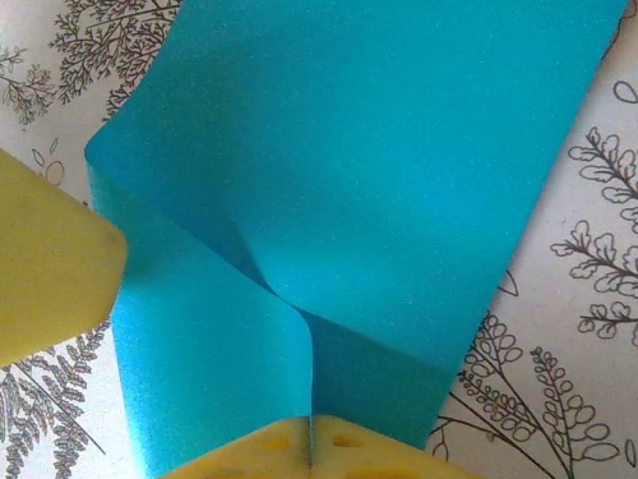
Is it more than 20 cm from the camera to the sheet seen at (402, 138)?
A: No B: Yes
A
5 cm: is point (295, 378) farther than that from the camera?
A: Yes B: No
A
From the camera's point of view, which is nearer: point (207, 114) or point (636, 61)?
A: point (207, 114) B: point (636, 61)
B
So how far away from us is point (373, 202) in this picture?
A: 30.1 cm B: 9.8 cm C: 17.2 cm D: 52.7 cm
B
Depth of point (212, 305) from the viewer?
A: 6.0 cm B: 3.3 cm C: 10.8 cm
C
What's the depth of point (549, 339) in this frame?
A: 13.2 cm B: 3.3 cm C: 5.3 cm D: 8.3 cm
D
How much distance lies between the sheet seen at (402, 138) and point (295, 378), point to point?
A: 2.7 cm B: 5.1 cm
B
